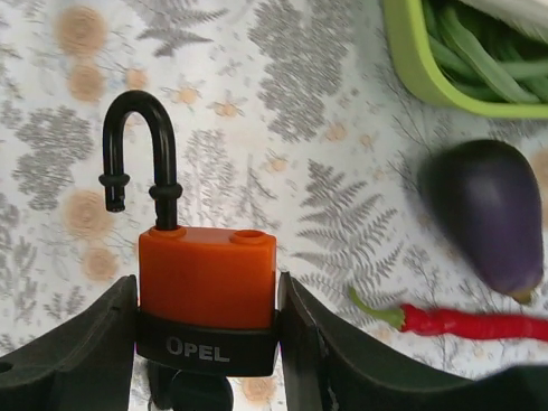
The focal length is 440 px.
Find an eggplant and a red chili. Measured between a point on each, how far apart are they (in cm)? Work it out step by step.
Eggplant: at (479, 192), depth ≈ 32.5 cm
Red chili: at (436, 320), depth ≈ 37.5 cm
Offset in the image plane ≈ 10.6 cm
Depth offset = 37.5 − 32.5 = 5.0 cm
Total distance = √(offset in the image plane² + depth offset²) = √(10.6² + 5.0²) = 11.7 cm
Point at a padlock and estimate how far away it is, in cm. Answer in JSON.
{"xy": [208, 315], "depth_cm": 13.0}
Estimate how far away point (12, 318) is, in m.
0.358
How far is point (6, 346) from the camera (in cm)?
35.9
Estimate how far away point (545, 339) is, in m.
0.393
